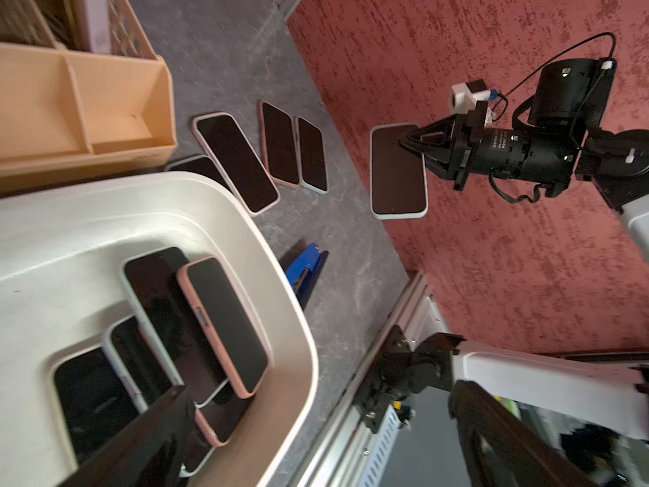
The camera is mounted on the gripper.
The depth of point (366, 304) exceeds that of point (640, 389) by eleven inches.
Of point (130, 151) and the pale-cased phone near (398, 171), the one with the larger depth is the pale-cased phone near (398, 171).
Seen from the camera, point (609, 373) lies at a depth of twelve inches.
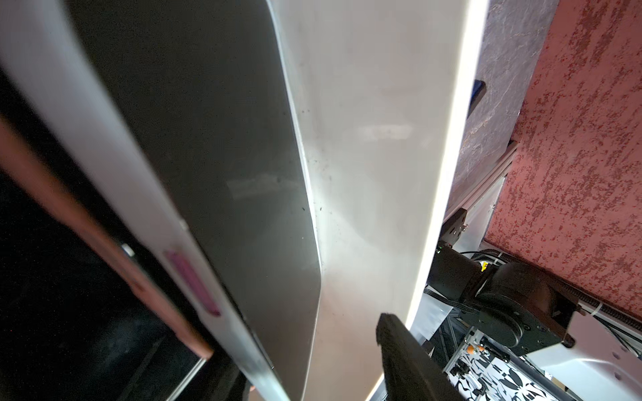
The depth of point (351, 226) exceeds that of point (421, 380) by two inches.
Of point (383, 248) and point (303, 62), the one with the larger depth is point (383, 248).
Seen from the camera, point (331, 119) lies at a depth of four inches.
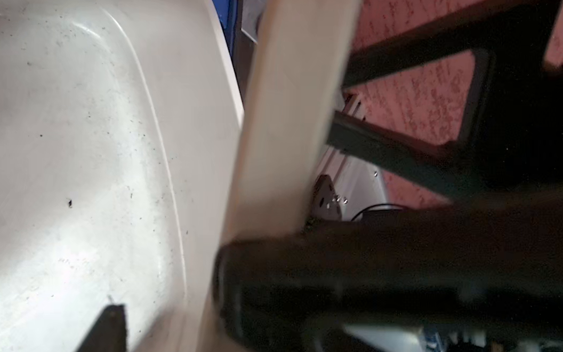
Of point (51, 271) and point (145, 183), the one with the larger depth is point (145, 183).
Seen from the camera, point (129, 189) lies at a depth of nine inches.
